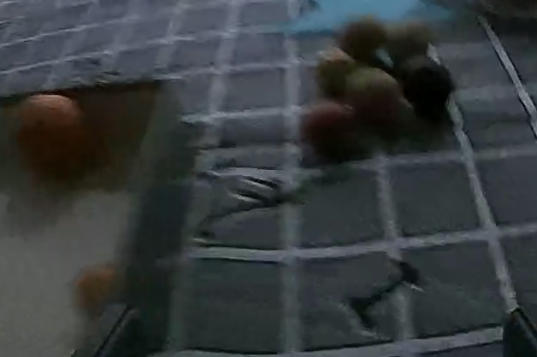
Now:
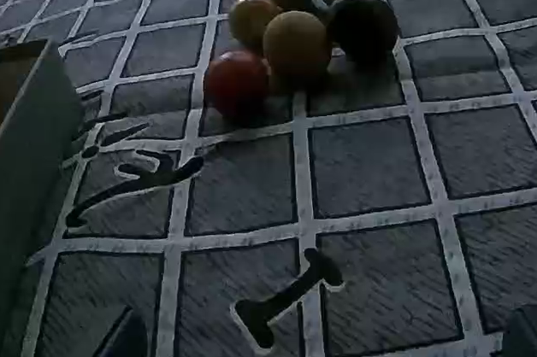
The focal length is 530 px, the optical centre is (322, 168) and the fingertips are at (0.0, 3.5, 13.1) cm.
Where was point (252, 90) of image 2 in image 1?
[343, 134]
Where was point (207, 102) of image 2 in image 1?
[303, 139]
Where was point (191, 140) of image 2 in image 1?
[292, 171]
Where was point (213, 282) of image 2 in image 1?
[324, 282]
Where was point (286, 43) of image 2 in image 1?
[368, 96]
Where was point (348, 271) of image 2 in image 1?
[424, 275]
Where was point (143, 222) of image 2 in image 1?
[261, 236]
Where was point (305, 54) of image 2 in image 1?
[383, 107]
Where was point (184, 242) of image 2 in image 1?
[298, 252]
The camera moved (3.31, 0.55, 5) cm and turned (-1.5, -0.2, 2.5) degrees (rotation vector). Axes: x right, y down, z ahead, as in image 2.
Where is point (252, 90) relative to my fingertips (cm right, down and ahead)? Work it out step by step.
Same point in image 1: (343, 134)
Lens distortion: small
With the camera's turn undone = (343, 134) rotated by (1.5, 0.2, -2.5) degrees = (343, 119)
Disparity in x = 343 − 252 = 91 px
Pixels from centre = 343 − 322 = 21 px
Depth = (focal length × move right − pixels from centre × move ahead) ÷ disparity = (530 × 3.31 − 21 × 5) ÷ 91 = (1754.3 − 105) ÷ 91 = 1649.3 ÷ 91 = 18.1 cm
Right of the camera = (x − centre x) × depth ÷ focal length = (252 − 322) × 18.1 ÷ 530 = -2.4 cm
Down from the camera = (y − centre y) × depth ÷ focal length = (90 − 168) × 18.1 ÷ 530 = -2.7 cm
From the fingertips = (right, down, depth) − fingertips = (-2.4, -2.7, 18.1) − (0.0, 3.5, 13.1) = (-2.4, -6.2, 5.0) cm
Between the fingers? no
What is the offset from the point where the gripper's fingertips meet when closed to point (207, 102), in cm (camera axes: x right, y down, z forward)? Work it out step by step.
Same point in image 1: (303, 139)
Lens distortion: small
With the camera's turn undone = (303, 139) rotated by (1.5, 0.2, -2.5) degrees = (303, 126)
Disparity in x = 303 − 207 = 96 px
Pixels from centre = 303 − 322 = -19 px
Depth = (focal length × move right − pixels from centre × move ahead) ÷ disparity = (530 × 3.31 − (-19) × 5) ÷ 96 = (1754.3 − (-95)) ÷ 96 = 1849.3 ÷ 96 = 19.3 cm
Right of the camera ≈ -4.3 cm
Down from the camera ≈ -2.5 cm
From the fingertips = (right, down, depth) − fingertips = (-4.3, -2.5, 19.3) − (0.0, 3.5, 13.1) = (-4.3, -6.0, 6.2) cm
Between the fingers? no
